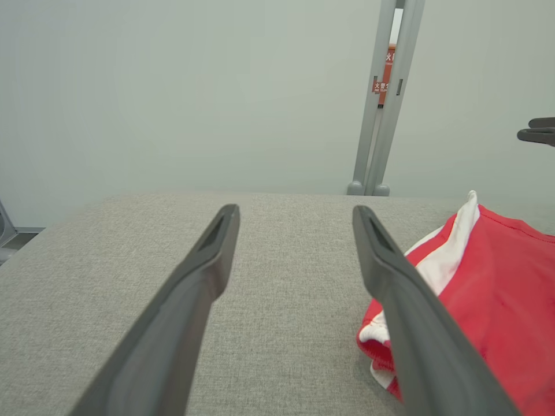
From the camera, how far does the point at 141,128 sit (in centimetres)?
67.9

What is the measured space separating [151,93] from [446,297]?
0.679 metres

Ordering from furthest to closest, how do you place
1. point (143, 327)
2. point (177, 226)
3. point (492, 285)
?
point (177, 226), point (492, 285), point (143, 327)

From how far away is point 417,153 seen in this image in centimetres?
69.0

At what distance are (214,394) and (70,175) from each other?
2.552 ft

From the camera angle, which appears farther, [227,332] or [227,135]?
[227,135]

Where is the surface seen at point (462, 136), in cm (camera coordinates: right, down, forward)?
(45.4, -17.5, 66.3)

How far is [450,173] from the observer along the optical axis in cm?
71.4

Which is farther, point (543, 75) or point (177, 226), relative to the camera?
point (543, 75)

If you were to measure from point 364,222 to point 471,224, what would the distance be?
281 mm

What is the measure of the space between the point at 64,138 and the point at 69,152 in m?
0.036

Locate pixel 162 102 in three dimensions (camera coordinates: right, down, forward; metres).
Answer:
(-0.264, -0.244, 0.647)

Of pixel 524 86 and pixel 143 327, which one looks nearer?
pixel 143 327

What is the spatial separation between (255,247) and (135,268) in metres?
0.121

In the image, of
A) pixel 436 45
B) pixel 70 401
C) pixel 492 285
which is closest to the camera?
pixel 70 401

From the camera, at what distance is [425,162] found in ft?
2.299

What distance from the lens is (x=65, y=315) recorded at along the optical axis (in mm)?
242

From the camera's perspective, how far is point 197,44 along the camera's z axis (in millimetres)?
583

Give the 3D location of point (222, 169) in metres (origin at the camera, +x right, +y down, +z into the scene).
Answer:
(-0.141, -0.100, 0.732)

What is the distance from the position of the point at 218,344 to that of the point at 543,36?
84.0cm

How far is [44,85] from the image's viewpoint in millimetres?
627

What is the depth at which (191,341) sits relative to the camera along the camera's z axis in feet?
0.227

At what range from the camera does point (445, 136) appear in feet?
2.178
